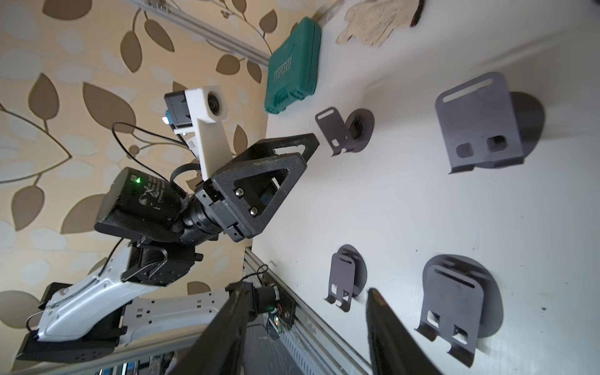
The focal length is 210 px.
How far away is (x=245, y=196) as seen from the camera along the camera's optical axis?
0.22 metres

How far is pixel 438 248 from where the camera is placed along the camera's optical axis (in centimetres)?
27.8

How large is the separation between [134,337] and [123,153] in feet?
1.68

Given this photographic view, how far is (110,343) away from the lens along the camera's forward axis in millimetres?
362

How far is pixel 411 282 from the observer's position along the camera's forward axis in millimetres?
301

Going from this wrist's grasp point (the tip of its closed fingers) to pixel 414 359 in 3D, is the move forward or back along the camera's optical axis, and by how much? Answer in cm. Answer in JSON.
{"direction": "back", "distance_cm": 3.4}

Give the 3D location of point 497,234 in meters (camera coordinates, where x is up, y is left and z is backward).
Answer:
(-0.052, -0.212, -0.231)

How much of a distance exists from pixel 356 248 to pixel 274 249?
34.4 cm

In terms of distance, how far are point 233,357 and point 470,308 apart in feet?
0.87

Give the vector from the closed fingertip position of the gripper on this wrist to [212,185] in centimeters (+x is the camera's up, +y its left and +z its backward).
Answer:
(4.9, 9.7, -12.6)

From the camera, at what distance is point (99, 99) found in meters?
0.62

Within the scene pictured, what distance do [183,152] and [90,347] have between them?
54.2cm

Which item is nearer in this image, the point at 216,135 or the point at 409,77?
the point at 216,135

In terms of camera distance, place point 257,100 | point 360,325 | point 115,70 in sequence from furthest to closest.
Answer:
1. point 257,100
2. point 115,70
3. point 360,325

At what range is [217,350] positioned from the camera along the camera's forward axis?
0.07m

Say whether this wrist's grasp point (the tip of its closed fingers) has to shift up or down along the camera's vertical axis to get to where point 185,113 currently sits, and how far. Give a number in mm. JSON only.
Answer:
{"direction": "up", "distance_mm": 123}

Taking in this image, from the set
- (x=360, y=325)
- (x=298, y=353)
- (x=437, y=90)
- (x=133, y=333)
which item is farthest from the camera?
(x=298, y=353)

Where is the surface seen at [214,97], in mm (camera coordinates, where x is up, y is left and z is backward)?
(94, 105, -244)

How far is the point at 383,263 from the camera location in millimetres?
340

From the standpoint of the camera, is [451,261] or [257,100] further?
[257,100]

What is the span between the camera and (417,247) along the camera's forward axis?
29.9 centimetres

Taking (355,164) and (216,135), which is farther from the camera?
(355,164)

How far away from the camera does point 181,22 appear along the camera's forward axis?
68.6 centimetres

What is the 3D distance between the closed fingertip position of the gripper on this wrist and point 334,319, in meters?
0.39

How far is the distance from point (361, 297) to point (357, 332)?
5.6 centimetres

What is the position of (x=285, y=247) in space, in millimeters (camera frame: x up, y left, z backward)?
(-172, 55, -608)

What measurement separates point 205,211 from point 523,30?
40.7 centimetres
